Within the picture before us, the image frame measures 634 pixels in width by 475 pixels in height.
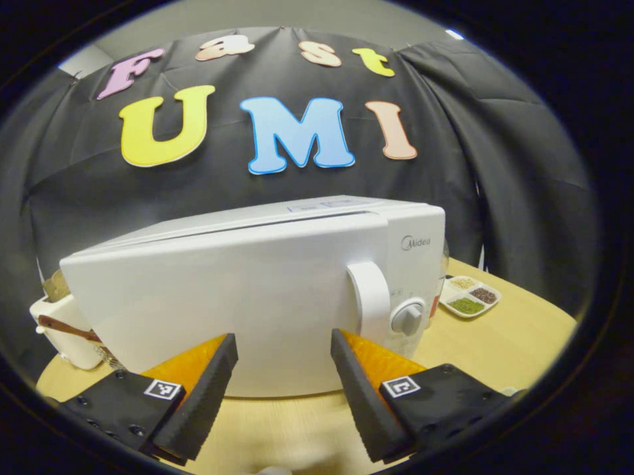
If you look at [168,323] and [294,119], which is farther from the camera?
[294,119]

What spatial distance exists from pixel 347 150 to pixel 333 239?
25.20 inches

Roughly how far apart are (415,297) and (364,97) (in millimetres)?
906

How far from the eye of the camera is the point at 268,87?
574 mm

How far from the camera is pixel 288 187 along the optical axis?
0.623m

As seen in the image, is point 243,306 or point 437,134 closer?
point 243,306

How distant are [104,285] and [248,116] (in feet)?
2.223

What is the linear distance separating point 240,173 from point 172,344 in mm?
553

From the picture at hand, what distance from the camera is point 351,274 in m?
0.154

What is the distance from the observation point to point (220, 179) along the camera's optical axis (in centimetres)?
55.3

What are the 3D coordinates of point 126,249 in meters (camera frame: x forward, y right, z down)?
(0.126, -0.161, 0.011)

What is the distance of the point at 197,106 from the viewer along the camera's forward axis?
492 millimetres

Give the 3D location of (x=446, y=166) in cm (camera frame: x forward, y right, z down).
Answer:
(80.7, 62.2, -37.0)

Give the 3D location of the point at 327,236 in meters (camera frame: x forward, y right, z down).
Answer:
(0.150, 0.007, -0.001)

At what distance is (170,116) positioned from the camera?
463mm

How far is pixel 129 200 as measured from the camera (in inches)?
16.90

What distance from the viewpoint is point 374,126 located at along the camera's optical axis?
71.4 centimetres

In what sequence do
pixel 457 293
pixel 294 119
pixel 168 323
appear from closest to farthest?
1. pixel 168 323
2. pixel 457 293
3. pixel 294 119

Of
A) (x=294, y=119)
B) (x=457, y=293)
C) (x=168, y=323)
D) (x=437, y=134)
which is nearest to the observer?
(x=168, y=323)

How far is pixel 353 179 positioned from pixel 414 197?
0.287m

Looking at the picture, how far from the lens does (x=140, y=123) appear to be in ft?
1.355

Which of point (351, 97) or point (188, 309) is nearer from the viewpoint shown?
point (188, 309)

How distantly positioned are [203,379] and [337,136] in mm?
777
